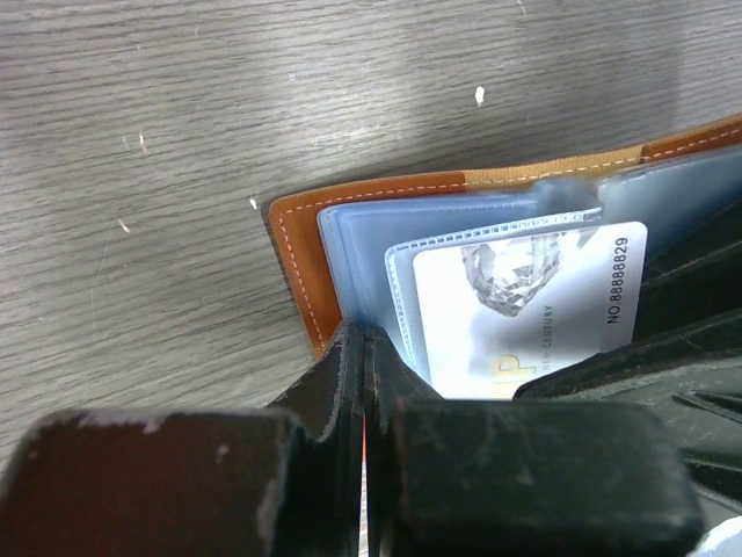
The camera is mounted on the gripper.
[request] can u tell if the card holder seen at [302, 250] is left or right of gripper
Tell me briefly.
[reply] That's left.
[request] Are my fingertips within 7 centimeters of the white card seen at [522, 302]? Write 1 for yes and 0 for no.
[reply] 1
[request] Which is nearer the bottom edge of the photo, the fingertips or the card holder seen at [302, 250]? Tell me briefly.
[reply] The fingertips are closer to the bottom edge than the card holder seen at [302, 250].
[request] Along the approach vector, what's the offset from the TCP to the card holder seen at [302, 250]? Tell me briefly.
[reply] The card holder seen at [302, 250]: 1.3 centimeters.
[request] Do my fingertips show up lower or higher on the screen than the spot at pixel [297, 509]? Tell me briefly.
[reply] The fingertips are higher in the picture.
